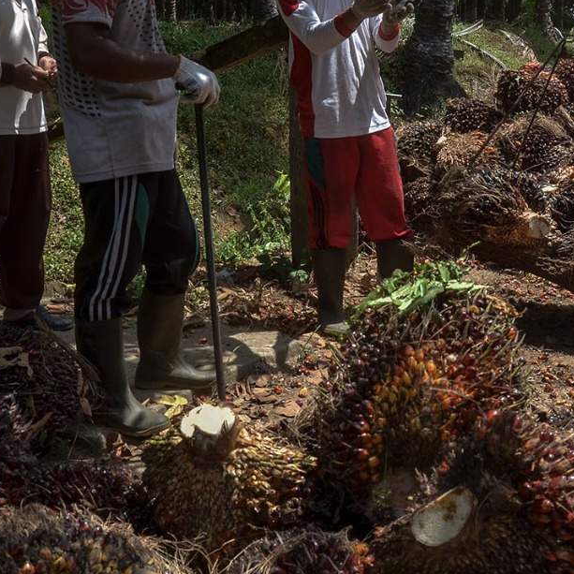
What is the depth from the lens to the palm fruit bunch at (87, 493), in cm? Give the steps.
Edges: (27, 479), (150, 513)
Physical span across the view ≈ 37.5 cm
Apparent span = sqrt((150 - 27)^2 + (513 - 479)^2) = 128 px
Focal length ≈ 870 px
Depth = focal length * physical span / apparent span = 870 * 37.5 / 128 = 254.9 cm
